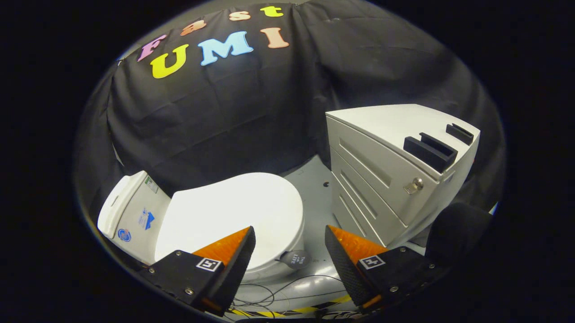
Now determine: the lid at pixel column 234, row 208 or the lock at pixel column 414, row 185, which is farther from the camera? The lid, I'd say.
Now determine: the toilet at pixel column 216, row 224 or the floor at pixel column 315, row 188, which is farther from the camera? The floor, I'd say.
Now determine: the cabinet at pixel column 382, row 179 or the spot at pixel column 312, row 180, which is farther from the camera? The spot at pixel column 312, row 180, I'd say.
